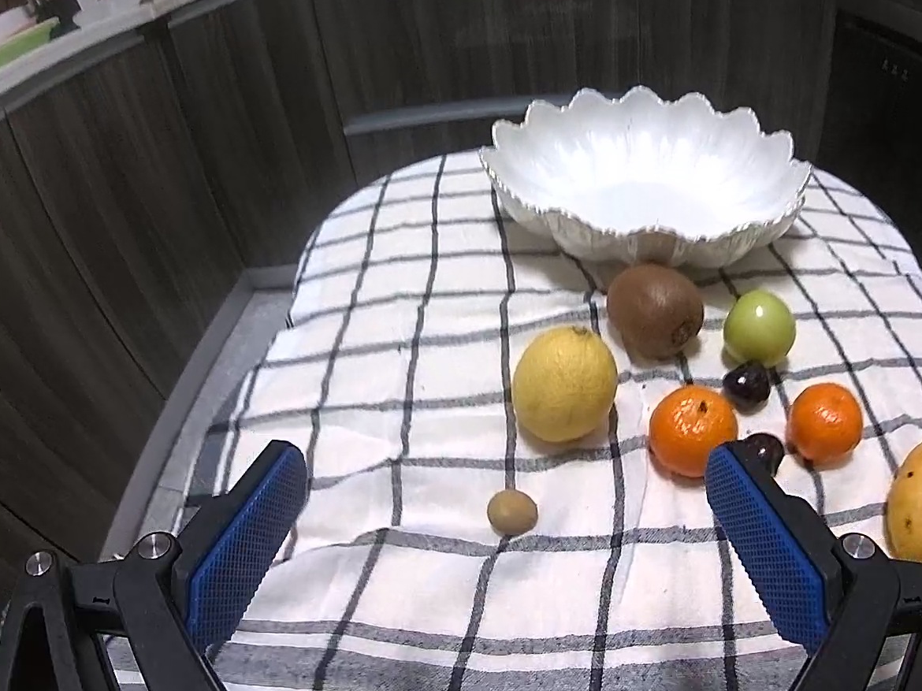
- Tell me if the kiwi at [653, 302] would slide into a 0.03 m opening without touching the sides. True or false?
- False.
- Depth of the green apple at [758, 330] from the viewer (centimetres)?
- 25.8 cm.
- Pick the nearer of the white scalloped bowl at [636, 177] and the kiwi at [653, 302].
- The kiwi.
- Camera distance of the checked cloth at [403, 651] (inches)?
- 6.8 in.
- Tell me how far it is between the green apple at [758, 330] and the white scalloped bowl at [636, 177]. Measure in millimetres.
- 256 mm.
